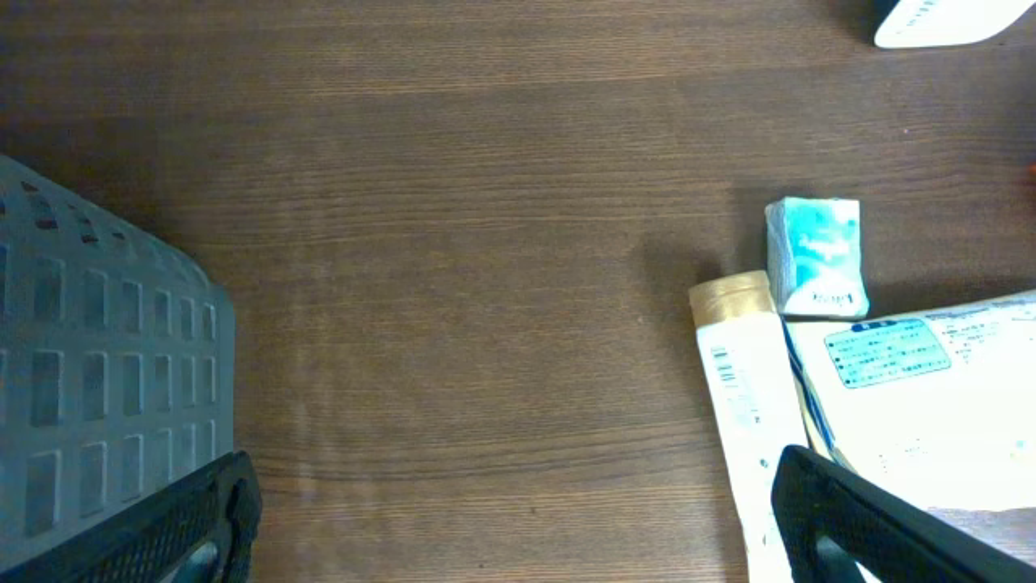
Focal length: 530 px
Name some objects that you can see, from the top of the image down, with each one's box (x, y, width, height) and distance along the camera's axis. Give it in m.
1. gray plastic basket: [0, 157, 235, 415]; 0.226 m
2. small blue packet: [766, 198, 103, 119]; 0.323 m
3. white tube: [690, 270, 116, 311]; 0.301 m

